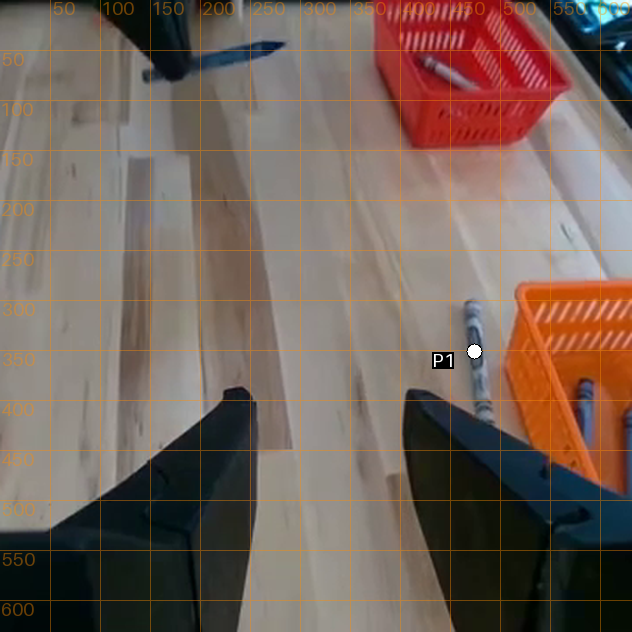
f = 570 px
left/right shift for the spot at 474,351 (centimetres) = 9.7 to the right
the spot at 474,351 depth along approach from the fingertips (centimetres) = 20.2
